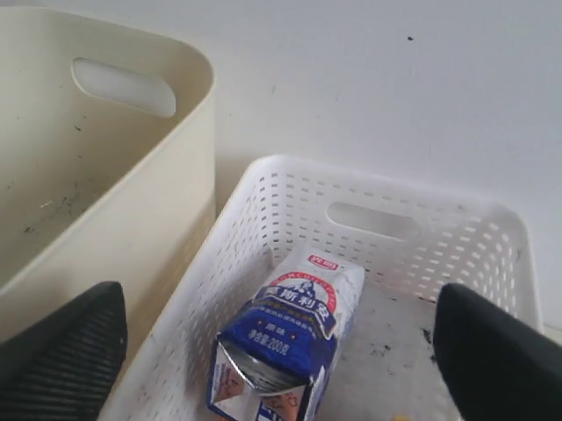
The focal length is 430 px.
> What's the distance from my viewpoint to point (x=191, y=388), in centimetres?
21.5
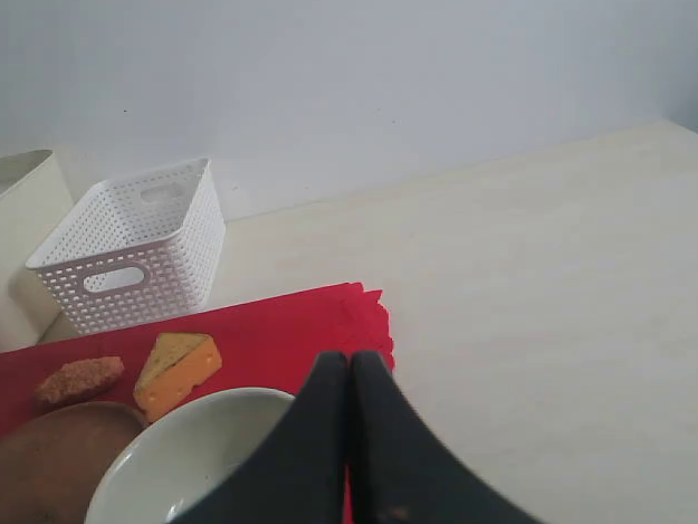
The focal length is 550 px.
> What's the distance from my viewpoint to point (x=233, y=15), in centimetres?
58.4
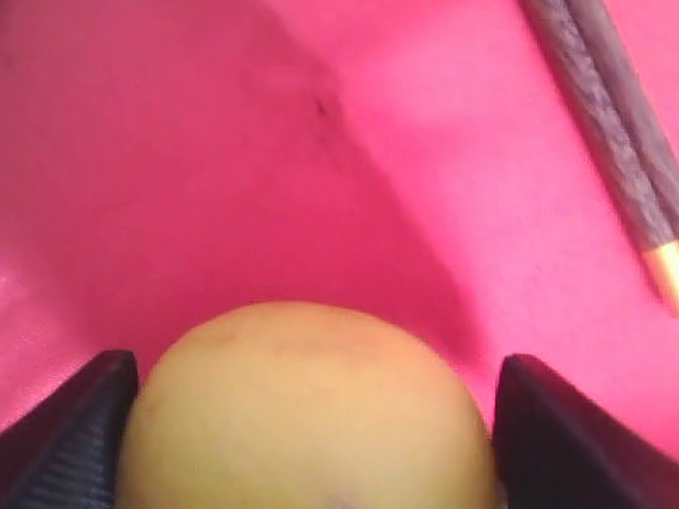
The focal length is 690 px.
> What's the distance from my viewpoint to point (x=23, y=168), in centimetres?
13.3
